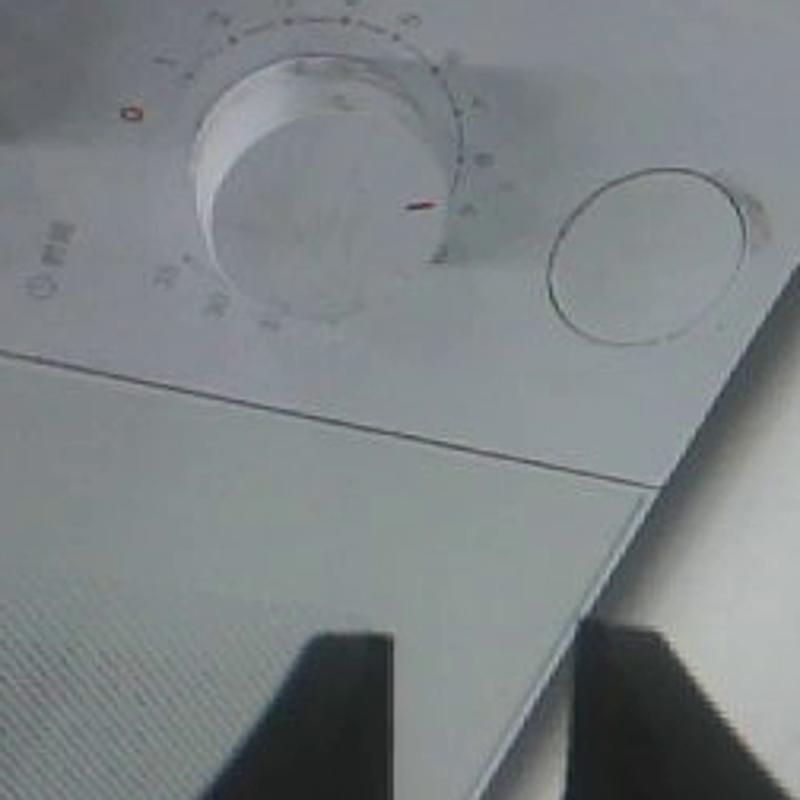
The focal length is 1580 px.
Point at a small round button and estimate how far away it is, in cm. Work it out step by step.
Location: (652, 252)
Edge pixels: (573, 329), (717, 185)
Size in pixels = √((717 - 573)² + (329 - 185)²) = 204 px
Physical size ≈ 3.5 cm
Depth = focal length × physical size / size in pixels = 1580 × 3.5 / 204 = 27.1 cm
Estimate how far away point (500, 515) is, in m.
0.302
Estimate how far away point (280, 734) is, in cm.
9.8
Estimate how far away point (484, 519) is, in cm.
30.1
